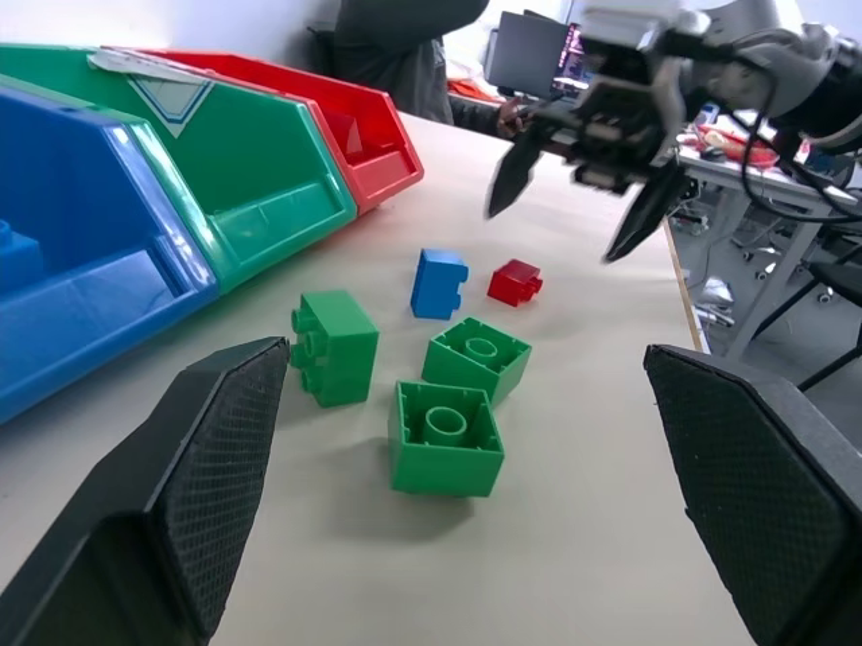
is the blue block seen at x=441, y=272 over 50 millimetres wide No.
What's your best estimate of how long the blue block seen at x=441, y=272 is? 34 millimetres.
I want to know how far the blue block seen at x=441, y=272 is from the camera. About 259 millimetres from the camera.
